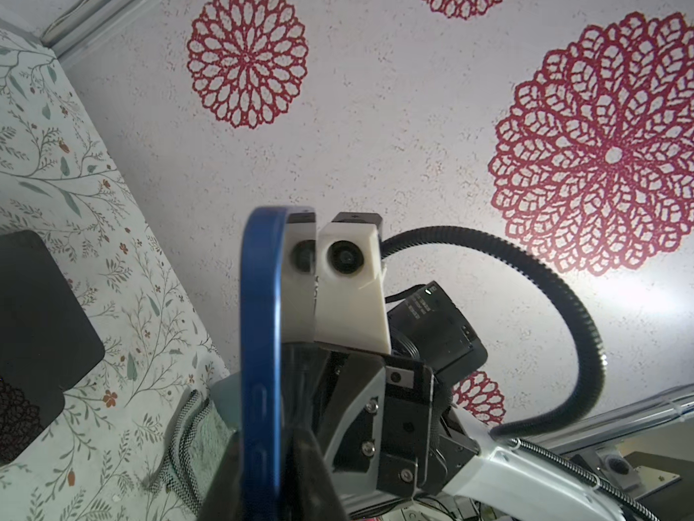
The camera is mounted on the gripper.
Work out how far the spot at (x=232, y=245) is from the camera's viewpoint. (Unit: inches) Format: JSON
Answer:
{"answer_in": 24.0}
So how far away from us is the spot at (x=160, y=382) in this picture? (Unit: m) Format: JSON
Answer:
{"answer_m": 0.400}
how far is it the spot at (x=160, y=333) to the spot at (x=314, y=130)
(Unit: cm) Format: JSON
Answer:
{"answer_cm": 40.1}
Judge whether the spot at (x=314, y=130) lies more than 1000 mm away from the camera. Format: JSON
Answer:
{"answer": false}
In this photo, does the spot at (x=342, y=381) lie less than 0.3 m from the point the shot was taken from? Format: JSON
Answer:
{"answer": true}
